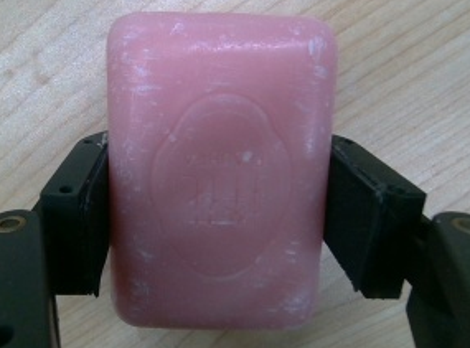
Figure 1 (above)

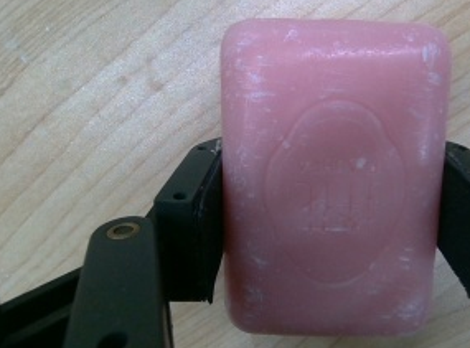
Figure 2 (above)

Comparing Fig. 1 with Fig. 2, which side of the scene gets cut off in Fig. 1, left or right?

left

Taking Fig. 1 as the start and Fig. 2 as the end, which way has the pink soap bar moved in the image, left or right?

right

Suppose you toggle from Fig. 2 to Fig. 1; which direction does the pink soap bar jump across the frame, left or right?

left

